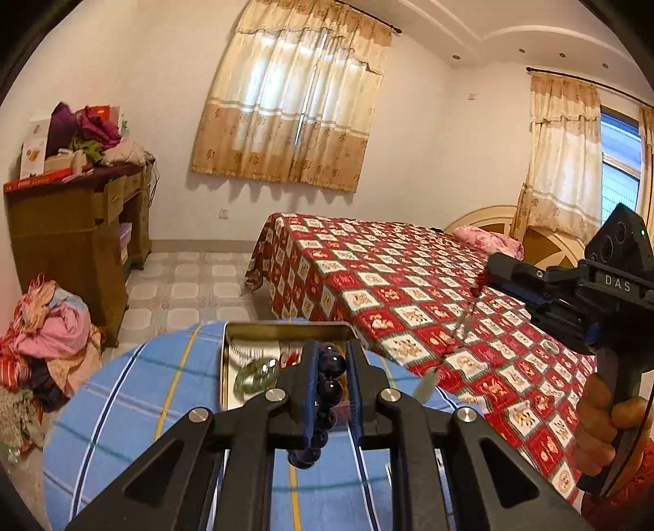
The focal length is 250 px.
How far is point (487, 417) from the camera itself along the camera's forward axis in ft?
1.037

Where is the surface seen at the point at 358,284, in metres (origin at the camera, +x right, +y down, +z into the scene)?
(0.081, 0.008, 0.702)

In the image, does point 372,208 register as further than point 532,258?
Yes

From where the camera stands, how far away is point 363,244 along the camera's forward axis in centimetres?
109.2

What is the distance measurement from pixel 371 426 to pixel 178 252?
2240 mm

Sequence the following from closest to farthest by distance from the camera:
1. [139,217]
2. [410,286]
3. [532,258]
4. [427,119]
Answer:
[410,286]
[139,217]
[532,258]
[427,119]

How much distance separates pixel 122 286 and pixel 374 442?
147.4cm

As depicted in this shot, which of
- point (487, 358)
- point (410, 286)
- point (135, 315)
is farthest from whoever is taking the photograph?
point (135, 315)

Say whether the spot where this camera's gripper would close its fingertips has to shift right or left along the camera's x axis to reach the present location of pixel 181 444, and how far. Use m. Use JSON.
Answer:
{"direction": "left", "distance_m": 0.040}

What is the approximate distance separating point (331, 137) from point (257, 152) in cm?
64.7

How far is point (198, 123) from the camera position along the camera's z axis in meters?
1.458

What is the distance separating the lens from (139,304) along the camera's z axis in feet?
3.879

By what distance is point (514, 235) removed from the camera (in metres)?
1.717

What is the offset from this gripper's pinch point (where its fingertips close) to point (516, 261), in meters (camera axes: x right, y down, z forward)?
(0.128, -0.049, 0.007)

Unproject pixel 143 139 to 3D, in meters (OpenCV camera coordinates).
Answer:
(-1.427, -1.095, 1.294)

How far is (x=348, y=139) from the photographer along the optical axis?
1994 millimetres

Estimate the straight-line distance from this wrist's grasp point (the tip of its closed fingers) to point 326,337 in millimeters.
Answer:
287

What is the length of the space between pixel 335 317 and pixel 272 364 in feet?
1.244

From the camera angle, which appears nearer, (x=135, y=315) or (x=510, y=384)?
(x=510, y=384)

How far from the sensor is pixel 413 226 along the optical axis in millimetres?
1846

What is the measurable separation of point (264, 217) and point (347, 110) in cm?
122.7

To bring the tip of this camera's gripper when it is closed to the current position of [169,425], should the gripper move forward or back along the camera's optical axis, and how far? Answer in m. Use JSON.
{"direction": "forward", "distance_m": 0.084}

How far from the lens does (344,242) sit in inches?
41.15

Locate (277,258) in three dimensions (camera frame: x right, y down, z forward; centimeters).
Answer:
(-24.5, -10.9, 115.7)

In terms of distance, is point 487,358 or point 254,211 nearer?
point 487,358

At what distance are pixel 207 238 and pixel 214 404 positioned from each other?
2.002m

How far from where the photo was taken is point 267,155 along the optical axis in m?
1.783
